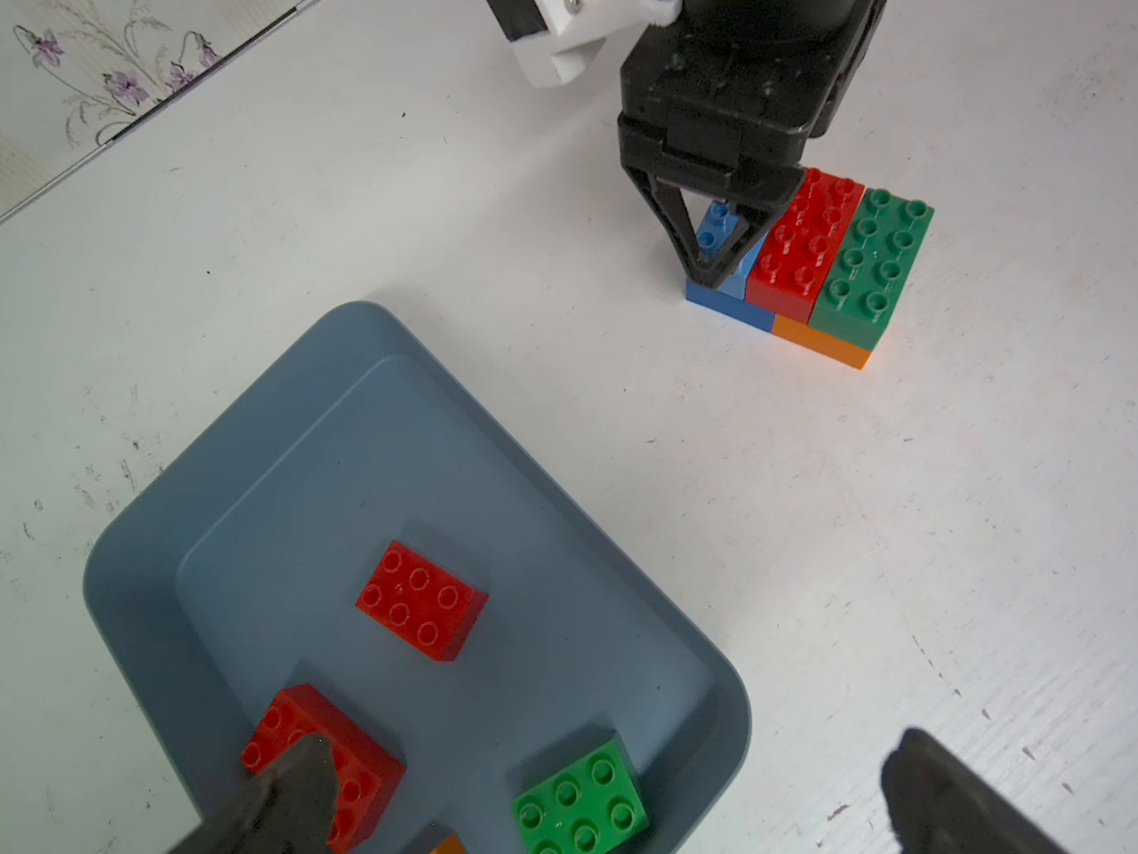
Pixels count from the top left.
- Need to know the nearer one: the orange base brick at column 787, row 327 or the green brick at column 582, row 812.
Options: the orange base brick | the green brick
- the green brick
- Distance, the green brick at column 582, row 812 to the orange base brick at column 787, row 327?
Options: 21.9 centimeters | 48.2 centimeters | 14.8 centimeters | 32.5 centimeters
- 21.9 centimeters
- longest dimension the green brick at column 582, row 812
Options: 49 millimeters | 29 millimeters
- 49 millimeters
